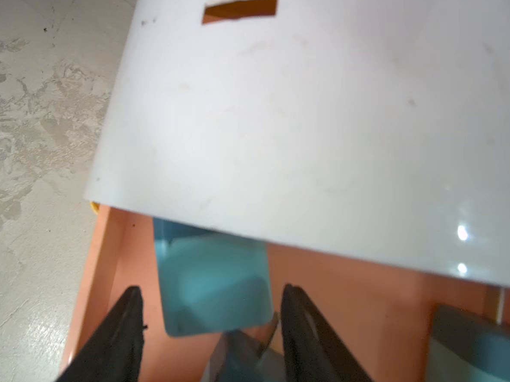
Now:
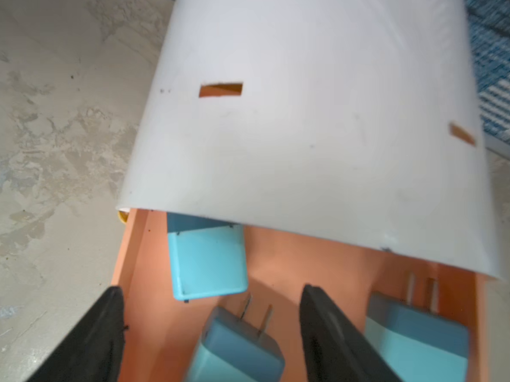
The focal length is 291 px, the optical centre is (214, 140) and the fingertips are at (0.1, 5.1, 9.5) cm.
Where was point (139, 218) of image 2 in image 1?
[115, 215]
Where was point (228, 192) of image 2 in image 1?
[260, 185]
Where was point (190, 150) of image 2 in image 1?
[190, 110]
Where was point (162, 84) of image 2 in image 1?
[144, 13]
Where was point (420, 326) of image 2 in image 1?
out of view
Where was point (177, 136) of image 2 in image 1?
[170, 89]
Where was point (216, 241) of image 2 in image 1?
[227, 252]
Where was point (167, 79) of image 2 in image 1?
[152, 4]
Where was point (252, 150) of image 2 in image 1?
[298, 109]
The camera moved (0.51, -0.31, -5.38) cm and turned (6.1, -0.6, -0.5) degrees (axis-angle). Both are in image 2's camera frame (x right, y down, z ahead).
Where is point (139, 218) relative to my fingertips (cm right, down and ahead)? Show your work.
In image 1: (115, 215)
Lens distortion: small
Corrected for the turn = (115, 215) rotated by (-6.1, 0.6, 0.5) degrees = (114, 248)
Shift in y = 248 − 218 = 30 px
Pixels from centre = 248 − 140 = 108 px
Depth = (focal length × move down − pixels from centre × move ahead) / shift = (291 × (-0.31) − 108 × (-5.38)) / 30 = (-90.21 − (-581.04)) / 30 = 490.83 / 30 = 16.4 cm
Right of the camera ≈ -4.2 cm
Down from the camera ≈ 4.1 cm
Offset = (right, down, depth) − fingertips = (-4.2, 4.1, 16.4) − (0.1, 5.1, 9.5) = (-4.3, -1.0, 6.9) cm
Would closing now pinch that exact spot? no
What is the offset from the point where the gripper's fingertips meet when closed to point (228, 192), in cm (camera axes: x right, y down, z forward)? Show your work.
In image 1: (260, 185)
Lens distortion: small
Corrected for the turn = (260, 185) rotated by (-6.1, 0.6, 0.5) degrees = (264, 218)
Shift in x = 264 − 228 = 36 px
Pixels from centre = 264 − 214 = 50 px
Depth = (focal length × move right − pixels from centre × move ahead) / shift = (291 × 0.51 − 50 × (-5.38)) / 36 = (148.41 − (-269)) / 36 = 417.41 / 36 = 11.6 cm
Right of the camera ≈ 0.6 cm
Down from the camera ≈ 1.9 cm
Offset = (right, down, depth) − fingertips = (0.6, 1.9, 11.6) − (0.1, 5.1, 9.5) = (0.5, -3.2, 2.1) cm
Would closing now pinch that exact spot? no
